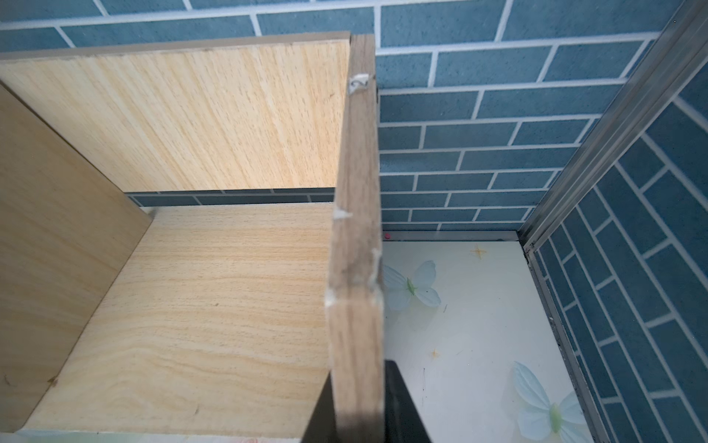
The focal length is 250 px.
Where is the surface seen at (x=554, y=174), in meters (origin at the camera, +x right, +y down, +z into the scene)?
(0.324, -0.077, 0.401)

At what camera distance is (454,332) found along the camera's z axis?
39.6 centimetres

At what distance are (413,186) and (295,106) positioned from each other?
323 mm

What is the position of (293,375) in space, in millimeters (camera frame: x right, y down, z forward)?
(-35, 81, 144)

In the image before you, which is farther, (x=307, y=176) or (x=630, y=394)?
(x=630, y=394)

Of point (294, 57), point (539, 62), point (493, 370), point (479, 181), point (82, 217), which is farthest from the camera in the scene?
point (479, 181)

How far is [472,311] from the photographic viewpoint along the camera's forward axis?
41.1 centimetres

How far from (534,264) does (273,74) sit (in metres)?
0.556

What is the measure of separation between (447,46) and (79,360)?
15.63 inches

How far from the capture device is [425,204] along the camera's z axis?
0.463 m

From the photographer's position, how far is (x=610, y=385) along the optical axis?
34.5 centimetres

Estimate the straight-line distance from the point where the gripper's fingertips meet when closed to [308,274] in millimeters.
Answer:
95

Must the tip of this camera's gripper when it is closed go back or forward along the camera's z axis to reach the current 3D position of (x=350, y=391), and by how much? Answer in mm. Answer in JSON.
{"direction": "back", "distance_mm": 43}

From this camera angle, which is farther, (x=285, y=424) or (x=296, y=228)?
(x=296, y=228)

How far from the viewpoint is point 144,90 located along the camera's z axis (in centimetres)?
13.1

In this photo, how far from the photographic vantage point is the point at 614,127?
0.314 meters

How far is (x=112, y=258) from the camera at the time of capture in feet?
0.613

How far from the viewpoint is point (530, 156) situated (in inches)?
14.84

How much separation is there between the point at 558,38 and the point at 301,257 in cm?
33.8

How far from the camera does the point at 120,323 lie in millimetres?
169

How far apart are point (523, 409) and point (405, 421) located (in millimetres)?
402

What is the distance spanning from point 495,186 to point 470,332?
0.229 meters

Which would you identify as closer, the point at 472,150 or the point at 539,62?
the point at 539,62

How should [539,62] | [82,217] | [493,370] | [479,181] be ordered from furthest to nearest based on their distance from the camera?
[479,181]
[493,370]
[539,62]
[82,217]

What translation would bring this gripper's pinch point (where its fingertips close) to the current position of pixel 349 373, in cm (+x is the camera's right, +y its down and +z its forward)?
(-0.6, -2.3, -4.5)

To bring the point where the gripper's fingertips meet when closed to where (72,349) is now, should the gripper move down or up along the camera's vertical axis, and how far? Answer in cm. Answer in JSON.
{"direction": "down", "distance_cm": 2.4}

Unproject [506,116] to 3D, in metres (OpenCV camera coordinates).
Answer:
(0.203, -0.135, 0.329)
